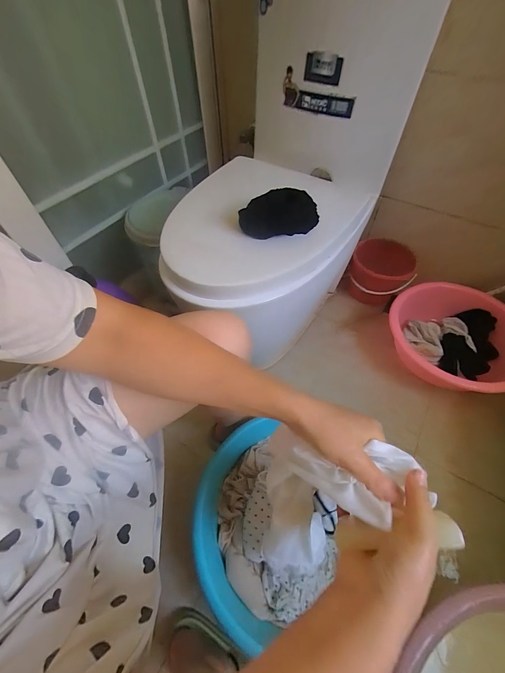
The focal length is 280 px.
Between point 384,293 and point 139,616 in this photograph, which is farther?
point 384,293

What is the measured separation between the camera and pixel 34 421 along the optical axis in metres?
0.335

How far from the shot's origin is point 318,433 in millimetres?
268

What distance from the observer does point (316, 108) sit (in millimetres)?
641

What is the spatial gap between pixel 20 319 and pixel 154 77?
2.936 feet

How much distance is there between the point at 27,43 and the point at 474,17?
2.922 ft

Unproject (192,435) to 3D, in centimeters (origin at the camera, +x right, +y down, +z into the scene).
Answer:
(-16.5, 27.2, 77.0)

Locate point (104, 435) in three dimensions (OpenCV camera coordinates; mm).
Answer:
(-185, 123, 349)

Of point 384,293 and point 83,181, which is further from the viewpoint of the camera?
point 384,293

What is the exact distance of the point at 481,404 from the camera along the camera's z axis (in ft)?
2.475

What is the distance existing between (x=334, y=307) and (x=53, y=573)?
962mm

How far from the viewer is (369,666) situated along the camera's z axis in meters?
0.177

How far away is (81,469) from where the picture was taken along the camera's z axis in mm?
357

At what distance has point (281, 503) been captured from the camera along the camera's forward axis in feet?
1.155

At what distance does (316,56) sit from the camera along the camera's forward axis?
545 mm

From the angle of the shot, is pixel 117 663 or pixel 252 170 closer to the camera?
pixel 117 663

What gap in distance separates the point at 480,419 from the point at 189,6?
141.8 centimetres

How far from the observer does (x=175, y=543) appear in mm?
647

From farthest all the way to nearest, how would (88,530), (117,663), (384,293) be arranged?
(384,293) > (88,530) > (117,663)

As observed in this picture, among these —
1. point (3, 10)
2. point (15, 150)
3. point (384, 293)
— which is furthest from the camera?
point (384, 293)

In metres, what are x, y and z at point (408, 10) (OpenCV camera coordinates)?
(0.250, -0.525, 0.451)

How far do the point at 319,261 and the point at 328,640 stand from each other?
496 mm

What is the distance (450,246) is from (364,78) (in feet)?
2.079
